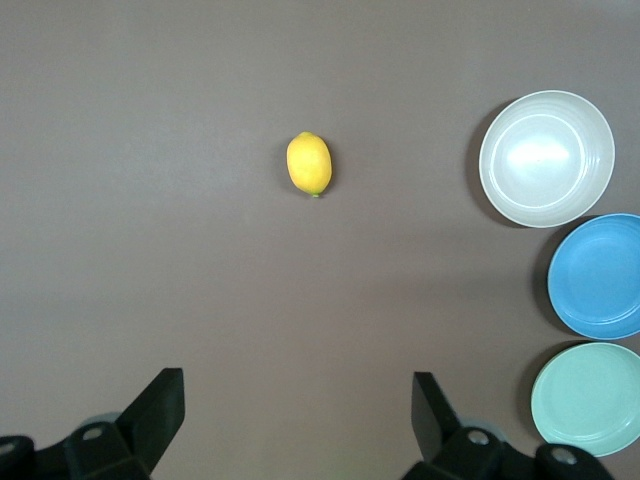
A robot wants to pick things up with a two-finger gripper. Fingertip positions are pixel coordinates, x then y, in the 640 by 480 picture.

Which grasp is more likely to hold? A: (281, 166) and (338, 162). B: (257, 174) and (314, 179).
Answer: A

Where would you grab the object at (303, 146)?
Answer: [[281, 164], [337, 164]]

